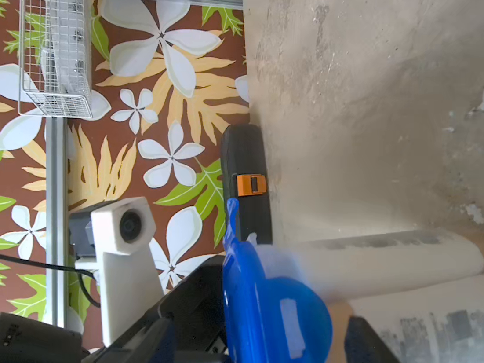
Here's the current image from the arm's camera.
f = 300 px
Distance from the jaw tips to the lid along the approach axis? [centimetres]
1.5 cm

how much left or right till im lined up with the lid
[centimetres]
right 0.6 cm

